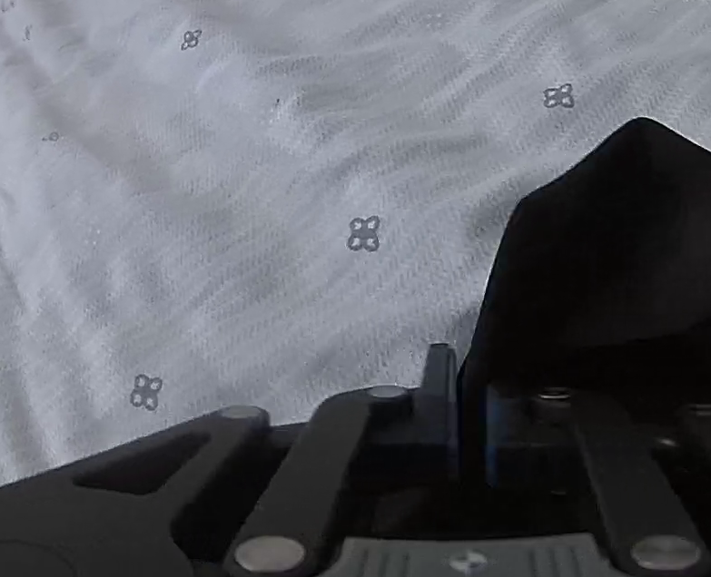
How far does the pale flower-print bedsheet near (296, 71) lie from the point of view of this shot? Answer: Approximately 265 millimeters.
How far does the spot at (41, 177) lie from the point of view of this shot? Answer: Approximately 281 millimeters.
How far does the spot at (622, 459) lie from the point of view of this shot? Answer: Approximately 75 millimeters.
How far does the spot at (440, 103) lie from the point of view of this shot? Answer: Approximately 229 millimeters.
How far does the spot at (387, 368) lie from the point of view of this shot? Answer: Approximately 181 millimeters.
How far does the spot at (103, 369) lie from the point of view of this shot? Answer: Approximately 210 millimeters.
